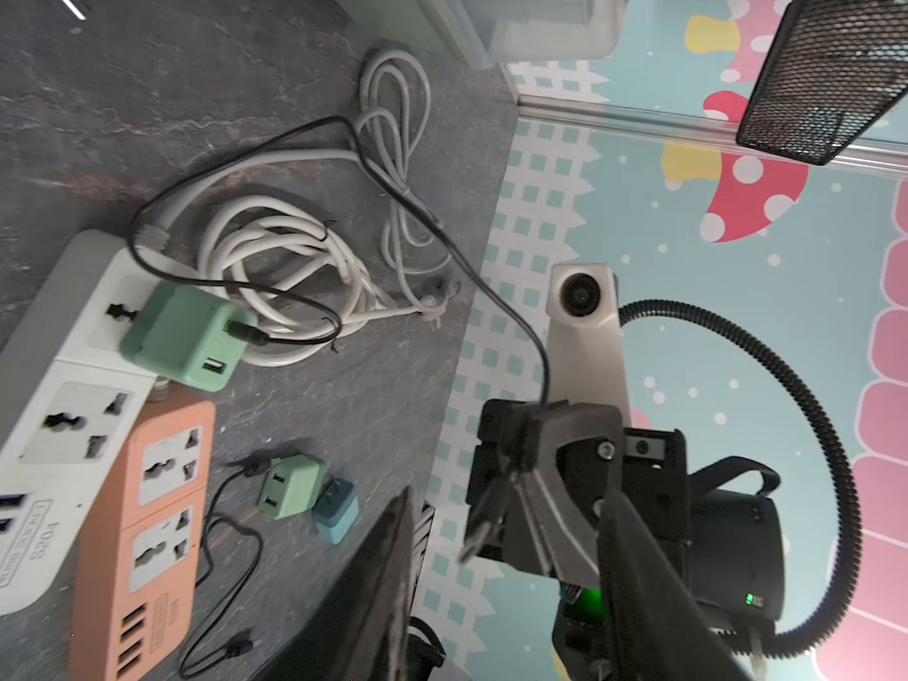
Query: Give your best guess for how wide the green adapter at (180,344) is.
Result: 5.2 centimeters.
